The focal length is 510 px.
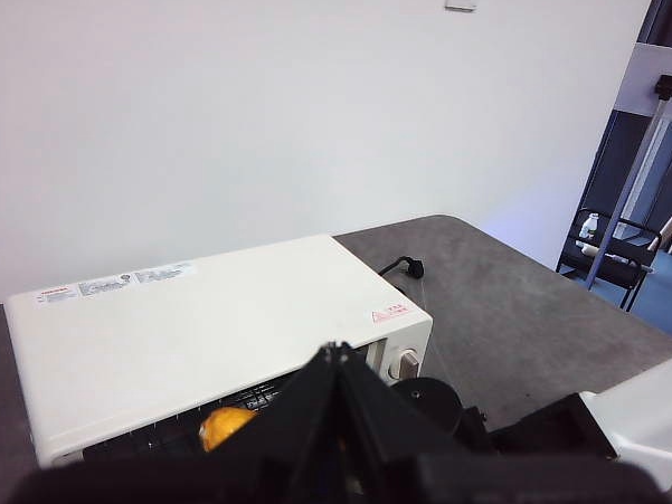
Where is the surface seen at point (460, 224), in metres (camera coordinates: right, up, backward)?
(0.285, 0.064, -1.166)

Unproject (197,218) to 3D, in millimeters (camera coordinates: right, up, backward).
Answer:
(-231, 56, -848)

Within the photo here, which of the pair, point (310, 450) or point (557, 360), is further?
point (557, 360)

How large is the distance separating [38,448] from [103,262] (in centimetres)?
50.2

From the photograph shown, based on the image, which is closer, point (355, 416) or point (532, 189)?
point (355, 416)

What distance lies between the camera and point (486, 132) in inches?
44.76

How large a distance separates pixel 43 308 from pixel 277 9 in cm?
53.4

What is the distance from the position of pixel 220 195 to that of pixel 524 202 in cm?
86.4

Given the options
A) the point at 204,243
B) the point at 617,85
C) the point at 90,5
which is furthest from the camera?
the point at 617,85

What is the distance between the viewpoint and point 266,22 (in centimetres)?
75.1

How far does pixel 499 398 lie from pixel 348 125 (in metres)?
0.527

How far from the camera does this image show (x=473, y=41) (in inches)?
38.75

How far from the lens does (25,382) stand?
0.383 m

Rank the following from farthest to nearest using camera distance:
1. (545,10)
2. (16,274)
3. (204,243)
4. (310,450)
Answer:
1. (545,10)
2. (204,243)
3. (16,274)
4. (310,450)

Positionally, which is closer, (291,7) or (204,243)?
(291,7)

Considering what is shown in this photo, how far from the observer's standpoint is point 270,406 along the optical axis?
9.5 cm

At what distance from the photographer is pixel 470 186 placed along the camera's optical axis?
119.8 centimetres

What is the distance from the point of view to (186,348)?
432 mm

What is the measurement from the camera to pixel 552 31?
1089mm

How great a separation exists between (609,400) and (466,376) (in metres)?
0.376

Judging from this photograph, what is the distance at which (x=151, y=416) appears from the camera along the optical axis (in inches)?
14.51

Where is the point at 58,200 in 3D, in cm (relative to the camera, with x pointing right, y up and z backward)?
(-38.9, 7.2, -71.8)

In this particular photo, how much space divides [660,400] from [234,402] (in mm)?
315
